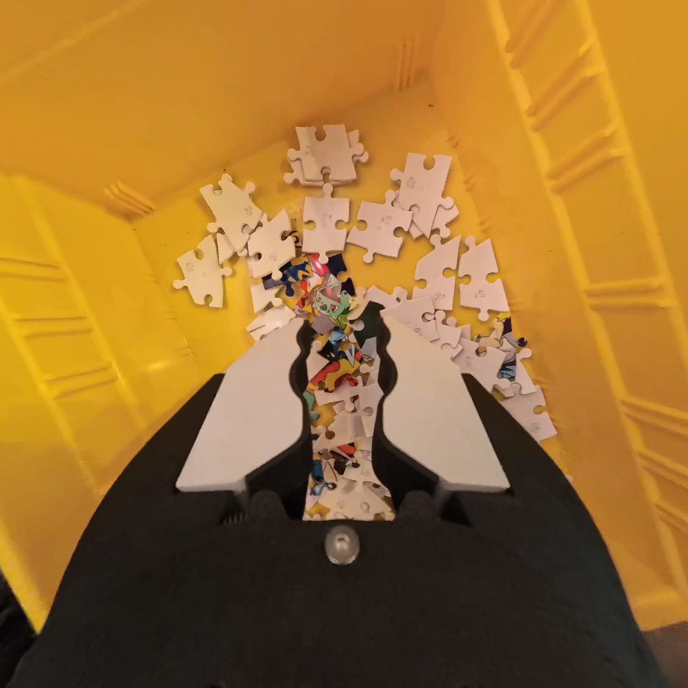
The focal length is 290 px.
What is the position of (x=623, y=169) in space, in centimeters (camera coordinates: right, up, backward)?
(8.1, 5.1, -8.4)

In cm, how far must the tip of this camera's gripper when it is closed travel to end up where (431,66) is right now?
13.5

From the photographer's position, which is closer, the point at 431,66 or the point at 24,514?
the point at 24,514

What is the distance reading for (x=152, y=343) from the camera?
0.496 feet

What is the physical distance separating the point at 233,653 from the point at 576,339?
0.491ft

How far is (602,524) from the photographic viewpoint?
155 mm

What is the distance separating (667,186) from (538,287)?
0.06m

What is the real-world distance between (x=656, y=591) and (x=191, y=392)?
24.1cm

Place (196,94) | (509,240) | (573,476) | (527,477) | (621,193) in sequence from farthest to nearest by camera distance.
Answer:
1. (573,476)
2. (509,240)
3. (196,94)
4. (621,193)
5. (527,477)

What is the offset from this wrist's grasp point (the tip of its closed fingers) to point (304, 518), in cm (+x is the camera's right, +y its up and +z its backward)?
(-2.5, -11.9, -3.7)

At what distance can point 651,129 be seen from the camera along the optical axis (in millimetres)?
75

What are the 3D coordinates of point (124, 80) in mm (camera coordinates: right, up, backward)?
(-76, 92, -101)

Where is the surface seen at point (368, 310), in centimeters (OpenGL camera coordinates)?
(1.3, 1.8, -15.9)

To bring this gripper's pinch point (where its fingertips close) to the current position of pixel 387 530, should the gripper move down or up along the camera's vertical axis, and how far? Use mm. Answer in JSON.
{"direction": "down", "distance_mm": 43}

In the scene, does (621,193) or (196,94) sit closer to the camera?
(621,193)

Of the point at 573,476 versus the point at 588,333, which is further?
the point at 573,476

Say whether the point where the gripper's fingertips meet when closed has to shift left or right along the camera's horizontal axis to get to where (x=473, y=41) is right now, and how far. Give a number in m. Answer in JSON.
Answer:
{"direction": "right", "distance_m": 0.051}

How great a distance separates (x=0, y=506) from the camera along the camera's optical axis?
0.274 feet

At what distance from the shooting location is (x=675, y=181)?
74 mm

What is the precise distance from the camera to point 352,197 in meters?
0.16

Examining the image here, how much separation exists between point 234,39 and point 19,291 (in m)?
0.12

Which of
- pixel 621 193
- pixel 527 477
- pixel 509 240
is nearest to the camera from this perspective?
pixel 527 477

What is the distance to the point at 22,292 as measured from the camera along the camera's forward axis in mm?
106

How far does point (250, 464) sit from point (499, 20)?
0.537ft

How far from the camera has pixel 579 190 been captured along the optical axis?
3.86 inches

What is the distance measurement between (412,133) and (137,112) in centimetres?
12.5

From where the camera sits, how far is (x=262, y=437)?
0.07 m
